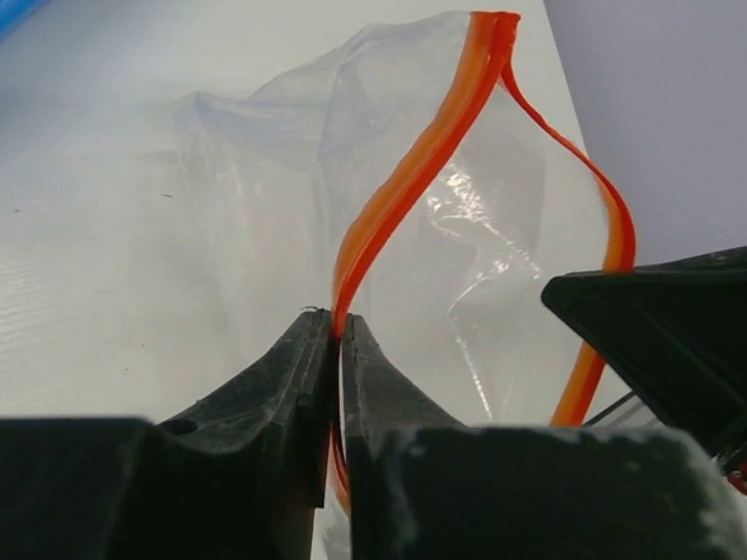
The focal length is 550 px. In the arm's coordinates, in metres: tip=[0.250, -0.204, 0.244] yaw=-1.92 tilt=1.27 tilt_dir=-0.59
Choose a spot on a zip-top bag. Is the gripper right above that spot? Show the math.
Zip-top bag: pixel (290, 140)
Going straight down, the gripper lands at: (112, 378)
Error right in the image ≈ 0.112 m
Error up in the image ≈ 0.196 m
Image right, in the arm's axes = (cos(yaw), sin(yaw)) = (cos(-1.92), sin(-1.92)) = (-0.342, -0.940)
Image up, in the arm's axes = (-sin(yaw), cos(yaw)) = (0.940, -0.342)
Move = error right · image right + error up · image up = 0.112 · (-0.342, -0.940) + 0.196 · (0.940, -0.342) = (0.146, -0.172) m
Goal = tip + move = (0.250, -0.204) + (0.146, -0.172) = (0.396, -0.376) m
Length of the move = √(0.146² + (-0.172)²) = 0.226 m
Lined up (within 0.02 m)? 0.226 ≥ 0.02, so no
